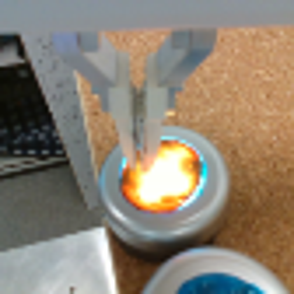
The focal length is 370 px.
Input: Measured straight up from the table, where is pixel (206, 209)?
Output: 1.4 inches
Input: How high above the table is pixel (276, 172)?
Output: 0.0 inches
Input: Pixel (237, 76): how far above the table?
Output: 0.0 inches
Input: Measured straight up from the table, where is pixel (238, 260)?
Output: 1.5 inches
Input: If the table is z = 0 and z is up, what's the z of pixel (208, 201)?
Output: 1.4 inches
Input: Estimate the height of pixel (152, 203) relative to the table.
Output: 1.6 inches
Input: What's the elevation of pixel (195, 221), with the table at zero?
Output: 1.4 inches
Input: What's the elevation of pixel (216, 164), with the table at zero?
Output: 1.5 inches
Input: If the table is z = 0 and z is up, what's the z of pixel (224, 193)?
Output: 1.3 inches
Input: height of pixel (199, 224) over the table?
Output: 1.3 inches
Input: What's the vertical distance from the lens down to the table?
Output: 7.7 inches
